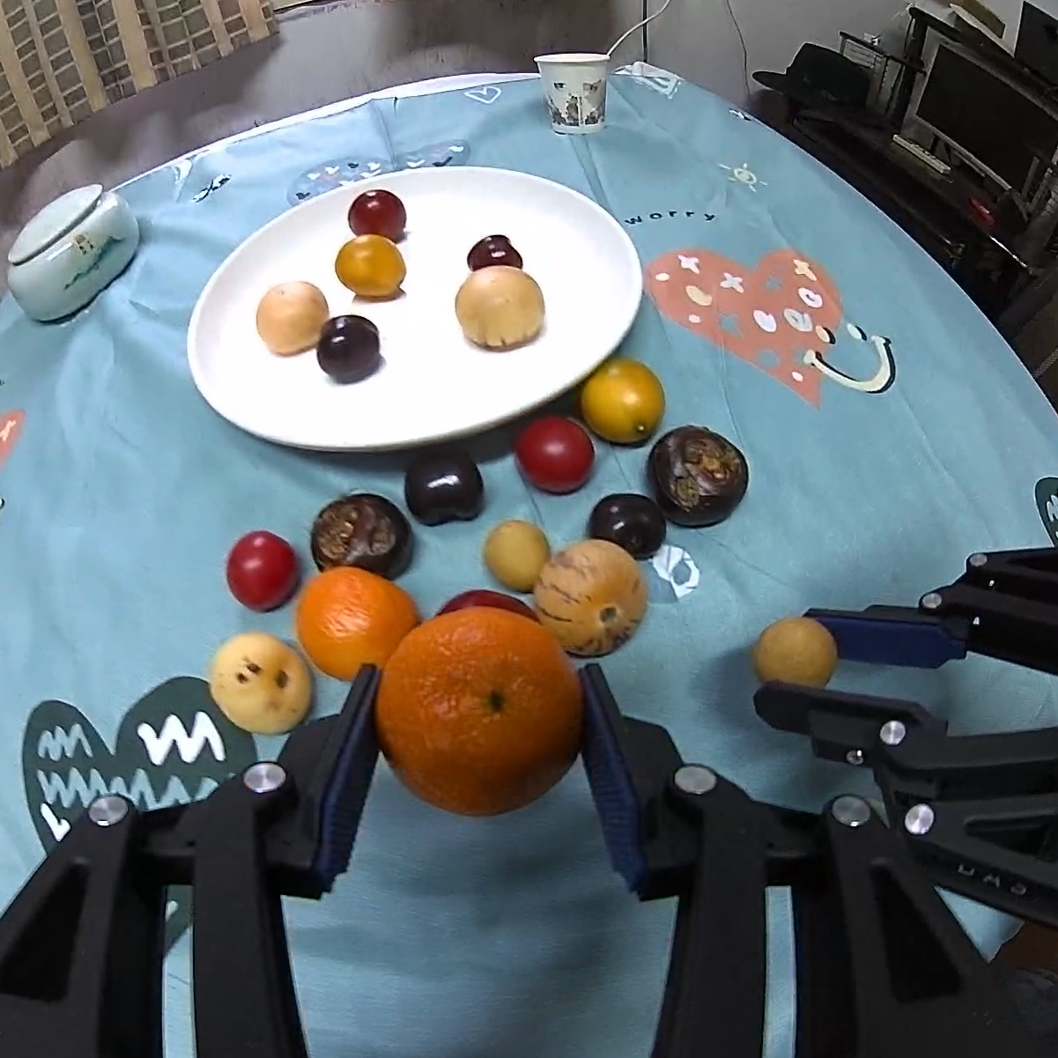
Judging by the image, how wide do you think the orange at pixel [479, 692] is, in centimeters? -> 4.1
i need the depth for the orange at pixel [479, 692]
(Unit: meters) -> 0.095
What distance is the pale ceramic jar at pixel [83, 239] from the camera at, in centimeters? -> 30.5
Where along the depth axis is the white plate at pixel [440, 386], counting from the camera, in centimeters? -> 25.6
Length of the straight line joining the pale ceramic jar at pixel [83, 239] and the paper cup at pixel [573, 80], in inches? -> 17.6
